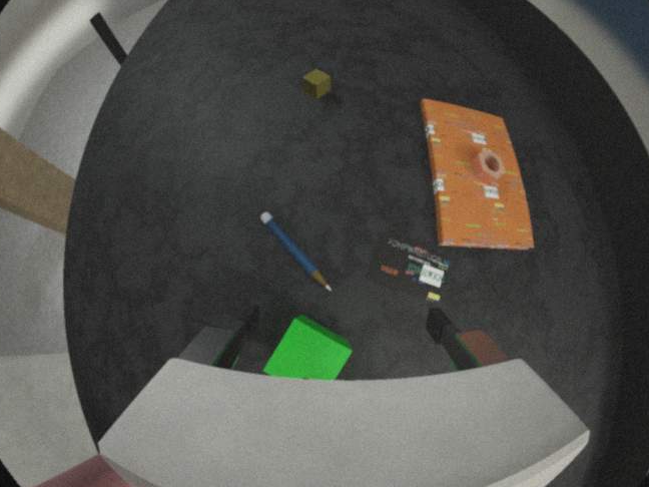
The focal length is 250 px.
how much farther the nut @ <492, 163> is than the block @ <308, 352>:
73 millimetres
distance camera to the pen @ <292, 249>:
250 millimetres
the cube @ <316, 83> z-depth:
283 millimetres
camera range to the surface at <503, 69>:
343 millimetres
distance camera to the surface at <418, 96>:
311 millimetres
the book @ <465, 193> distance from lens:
260 millimetres
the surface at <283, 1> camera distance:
403 millimetres
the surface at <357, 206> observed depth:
271 millimetres
